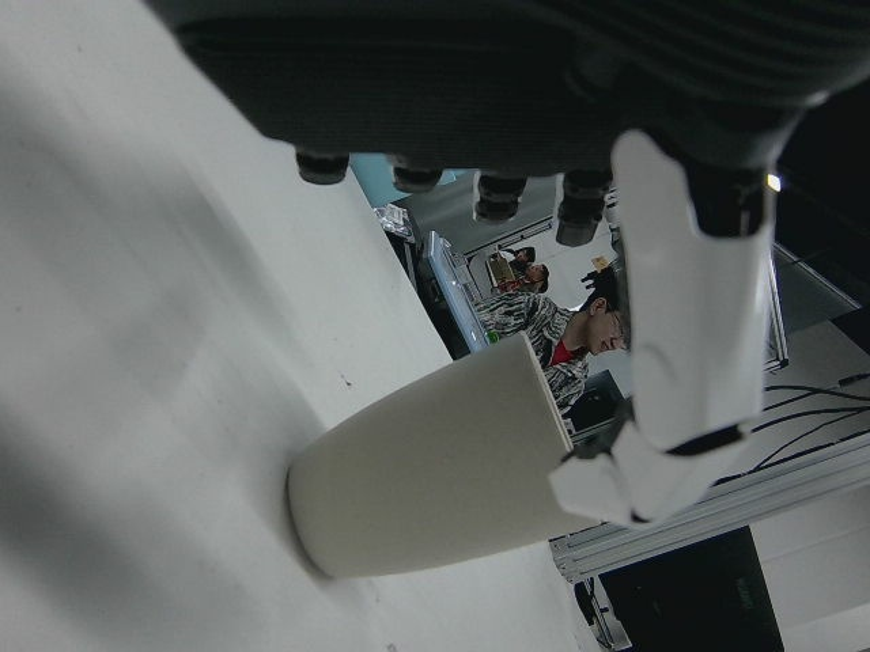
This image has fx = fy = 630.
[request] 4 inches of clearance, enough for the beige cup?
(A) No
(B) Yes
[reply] B
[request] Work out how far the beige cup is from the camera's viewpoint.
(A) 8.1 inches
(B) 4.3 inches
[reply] A
